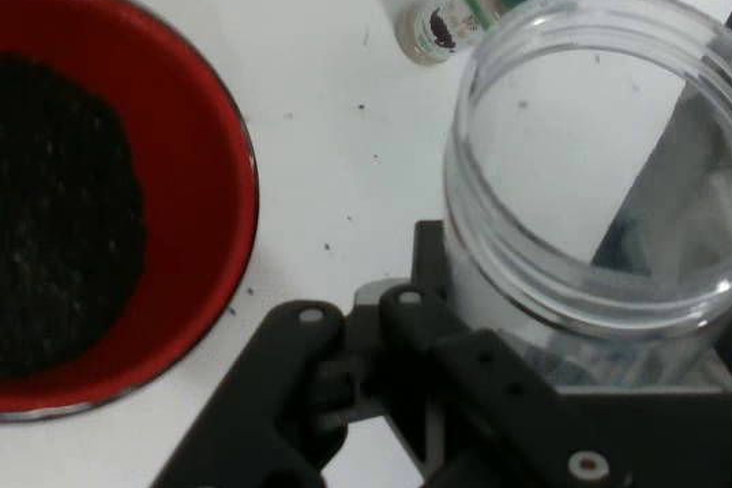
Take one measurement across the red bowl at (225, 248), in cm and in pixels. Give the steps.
Actual size ≈ 14.1 cm
Edges: (129, 2), (129, 390)
Apparent size = 390 − 2 = 388 px
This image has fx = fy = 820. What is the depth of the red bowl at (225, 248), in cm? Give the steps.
Distance from the camera = focal length × actual size ÷ apparent size = 820 × 14.1 ÷ 388 = 29.8 cm
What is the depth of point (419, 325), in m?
0.134
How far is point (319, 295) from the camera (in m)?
0.408
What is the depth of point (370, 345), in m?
0.140
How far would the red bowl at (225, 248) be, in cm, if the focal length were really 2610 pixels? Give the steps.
Distance from the camera = focal length × actual size ÷ apparent size = 2610 × 14.1 ÷ 388 = 94.8 cm
